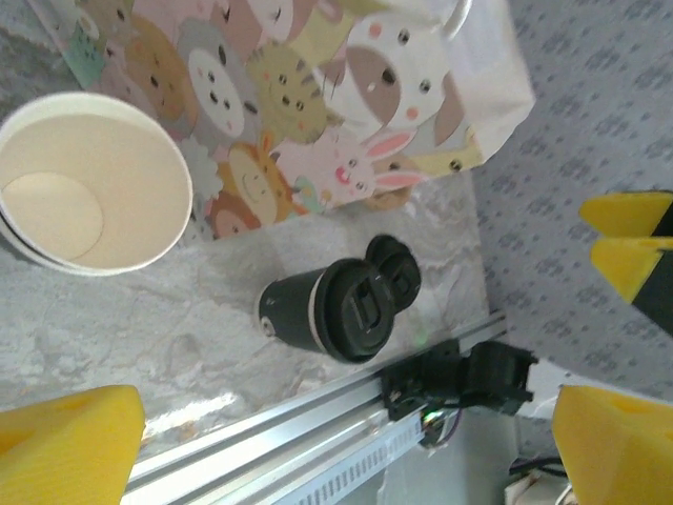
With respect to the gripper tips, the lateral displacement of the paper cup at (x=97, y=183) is 17.0 cm left.
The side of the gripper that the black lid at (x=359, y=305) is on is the right.
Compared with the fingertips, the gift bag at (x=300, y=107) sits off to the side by 2.4 cm left.
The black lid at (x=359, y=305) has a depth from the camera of 33.1 cm.
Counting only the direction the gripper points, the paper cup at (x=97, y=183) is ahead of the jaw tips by 20.1 cm.
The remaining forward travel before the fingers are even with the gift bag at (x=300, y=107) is 15.1 cm.
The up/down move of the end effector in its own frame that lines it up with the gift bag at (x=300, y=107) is 4.8 cm up.
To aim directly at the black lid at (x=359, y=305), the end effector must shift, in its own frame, down.
